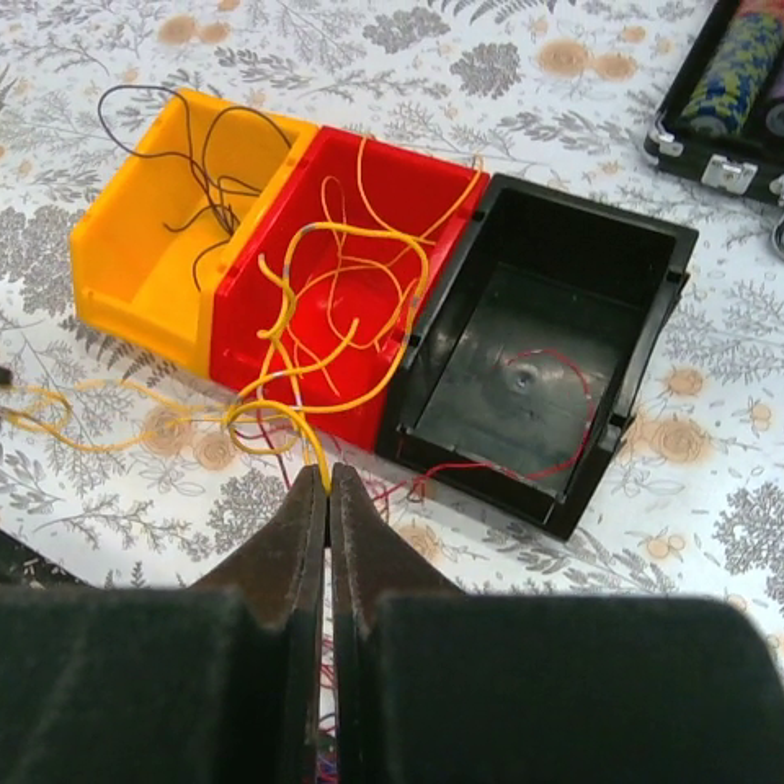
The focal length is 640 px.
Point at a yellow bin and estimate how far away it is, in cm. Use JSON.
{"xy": [141, 240], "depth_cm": 47.7}
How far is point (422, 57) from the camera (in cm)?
54.1
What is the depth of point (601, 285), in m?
0.413
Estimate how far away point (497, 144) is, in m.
0.492
